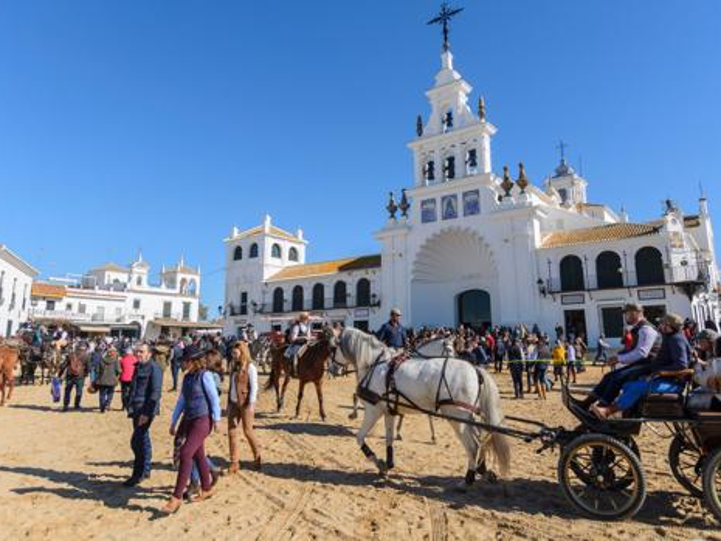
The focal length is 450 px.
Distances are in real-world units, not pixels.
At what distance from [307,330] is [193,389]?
6.97 metres

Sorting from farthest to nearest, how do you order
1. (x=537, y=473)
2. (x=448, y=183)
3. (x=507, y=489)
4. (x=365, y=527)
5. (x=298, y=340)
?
1. (x=448, y=183)
2. (x=298, y=340)
3. (x=537, y=473)
4. (x=507, y=489)
5. (x=365, y=527)

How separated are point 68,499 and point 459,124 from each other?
30078 mm

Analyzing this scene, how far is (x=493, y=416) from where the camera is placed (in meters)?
5.46

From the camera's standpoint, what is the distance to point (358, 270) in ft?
113

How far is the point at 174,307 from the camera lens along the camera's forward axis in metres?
53.1

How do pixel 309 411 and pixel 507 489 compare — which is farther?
pixel 309 411

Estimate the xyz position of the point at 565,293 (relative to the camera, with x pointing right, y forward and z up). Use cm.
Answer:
(1136, 2567, -130)

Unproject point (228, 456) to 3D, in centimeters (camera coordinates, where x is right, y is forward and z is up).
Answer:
(-208, 696, -293)

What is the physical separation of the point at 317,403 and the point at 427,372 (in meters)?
7.28

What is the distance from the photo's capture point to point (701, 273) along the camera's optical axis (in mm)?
23660

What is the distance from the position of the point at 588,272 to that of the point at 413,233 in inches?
424

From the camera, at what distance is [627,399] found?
4.92 m

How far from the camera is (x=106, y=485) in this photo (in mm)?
5569

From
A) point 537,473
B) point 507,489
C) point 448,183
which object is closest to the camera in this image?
point 507,489

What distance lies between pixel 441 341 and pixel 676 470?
373 cm

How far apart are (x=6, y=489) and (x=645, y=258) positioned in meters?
27.6

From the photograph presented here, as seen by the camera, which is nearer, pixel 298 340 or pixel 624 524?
pixel 624 524

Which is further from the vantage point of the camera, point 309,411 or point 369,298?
point 369,298

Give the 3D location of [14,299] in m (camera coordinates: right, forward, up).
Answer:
(-24.69, 30.76, -2.10)

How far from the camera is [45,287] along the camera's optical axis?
45.3 metres

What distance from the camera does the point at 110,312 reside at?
4828cm

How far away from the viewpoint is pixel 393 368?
619cm
